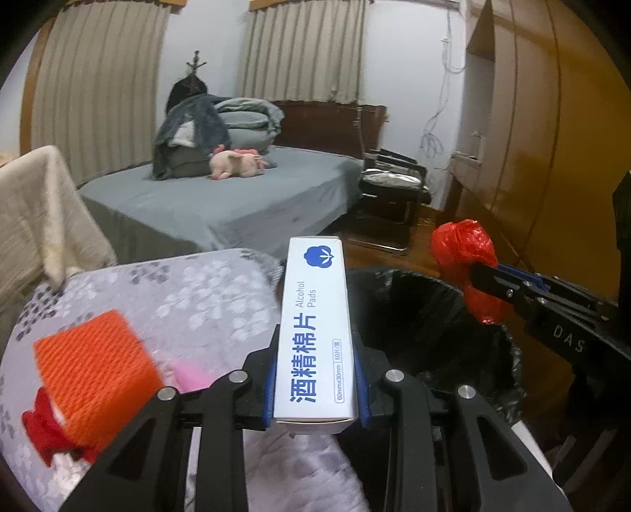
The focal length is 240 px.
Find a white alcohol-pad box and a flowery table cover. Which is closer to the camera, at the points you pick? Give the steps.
White alcohol-pad box: at (314, 392), depth ≈ 8.1 cm
Flowery table cover: at (209, 308), depth ≈ 32.8 cm
Compare the depths: 8.1 < 32.8
Closer to the camera: white alcohol-pad box
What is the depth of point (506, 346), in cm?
28.6
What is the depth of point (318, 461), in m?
0.174
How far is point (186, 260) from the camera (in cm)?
41.9
